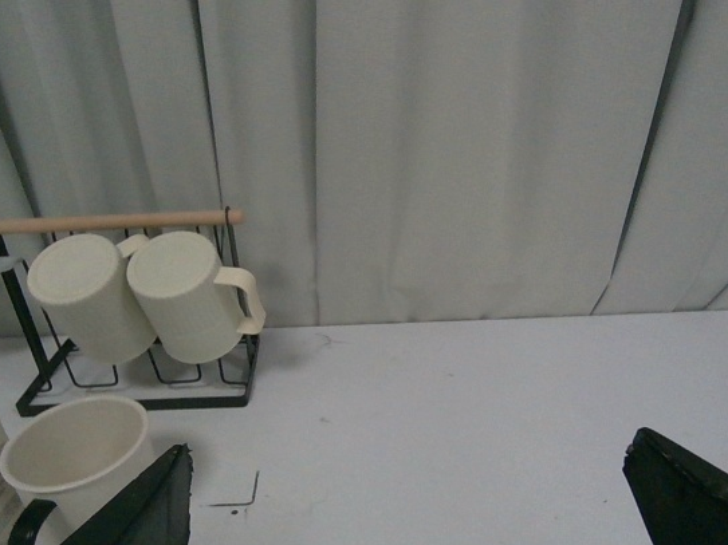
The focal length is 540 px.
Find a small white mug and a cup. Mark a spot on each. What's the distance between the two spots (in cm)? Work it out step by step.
Small white mug: pixel (82, 449), depth ≈ 40.9 cm
Cup: pixel (184, 288), depth ≈ 42.1 cm
Difference in the image plane ≈ 14.6 cm
Depth difference = 42.1 - 40.9 = 1.2 cm
Distance = √(difference in the image plane² + depth difference²) = √(14.6² + 1.2²) = 14.6 cm
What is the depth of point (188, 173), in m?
0.519
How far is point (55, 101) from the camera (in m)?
0.472
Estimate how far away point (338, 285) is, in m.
0.613
